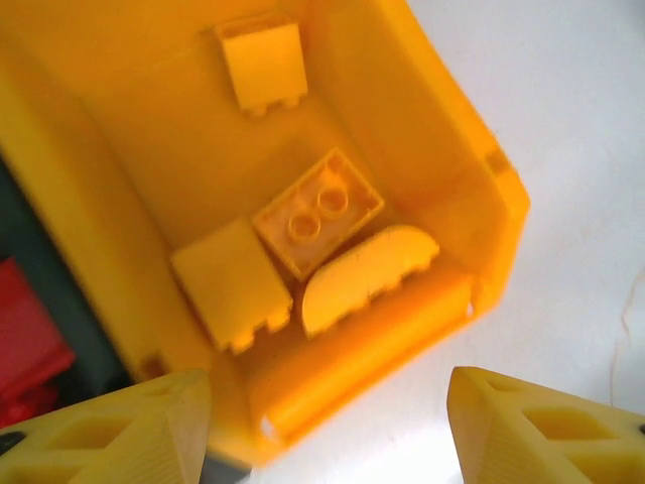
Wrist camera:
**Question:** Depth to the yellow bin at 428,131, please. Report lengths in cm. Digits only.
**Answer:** 13.4

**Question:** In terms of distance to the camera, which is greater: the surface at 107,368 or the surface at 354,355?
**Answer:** surface at 354,355

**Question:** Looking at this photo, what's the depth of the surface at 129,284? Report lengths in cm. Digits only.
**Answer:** 10.4

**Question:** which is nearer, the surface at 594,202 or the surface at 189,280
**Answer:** surface at 189,280

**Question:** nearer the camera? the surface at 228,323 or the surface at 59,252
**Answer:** surface at 59,252

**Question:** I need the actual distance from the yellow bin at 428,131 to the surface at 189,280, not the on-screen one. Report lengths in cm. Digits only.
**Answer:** 10.0

